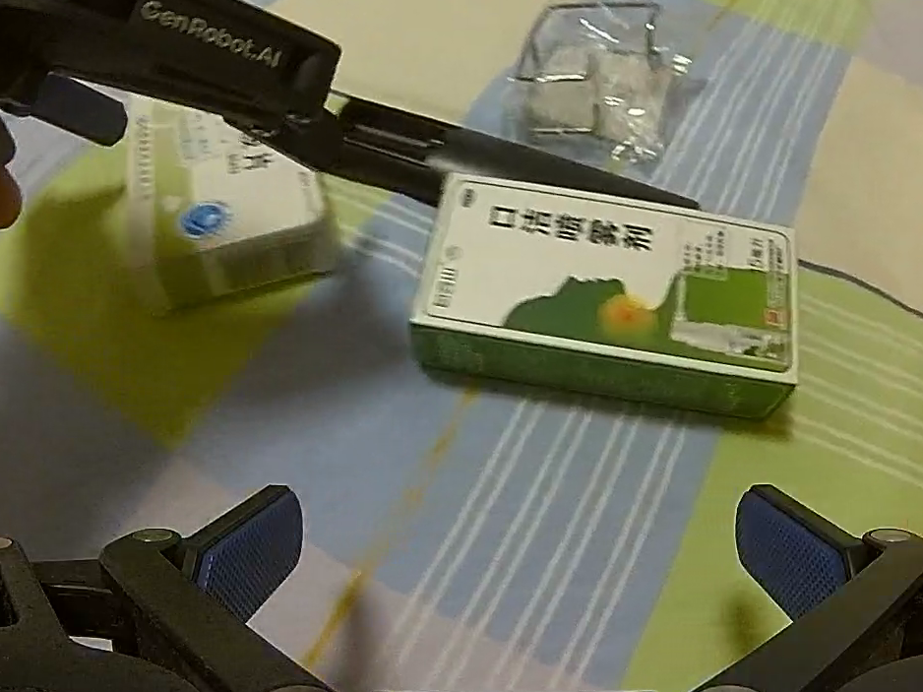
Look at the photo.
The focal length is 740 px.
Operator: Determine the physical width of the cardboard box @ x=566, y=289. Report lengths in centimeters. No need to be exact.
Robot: approximately 6 centimeters
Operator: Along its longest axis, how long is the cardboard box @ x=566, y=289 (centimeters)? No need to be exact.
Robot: approximately 11 centimeters
